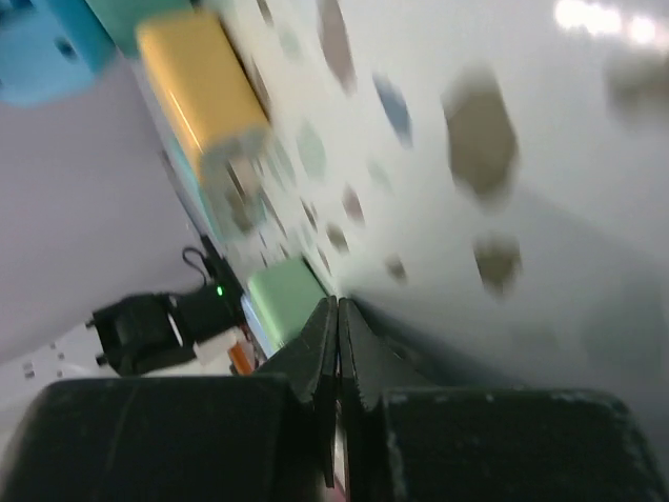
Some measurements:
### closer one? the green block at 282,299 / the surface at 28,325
the green block at 282,299

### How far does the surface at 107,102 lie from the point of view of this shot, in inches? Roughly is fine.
22 inches

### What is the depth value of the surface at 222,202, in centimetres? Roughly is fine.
18 centimetres

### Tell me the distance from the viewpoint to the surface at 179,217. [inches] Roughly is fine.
29 inches

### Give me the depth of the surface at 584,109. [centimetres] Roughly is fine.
5 centimetres

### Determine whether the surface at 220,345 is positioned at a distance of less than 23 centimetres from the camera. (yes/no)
no

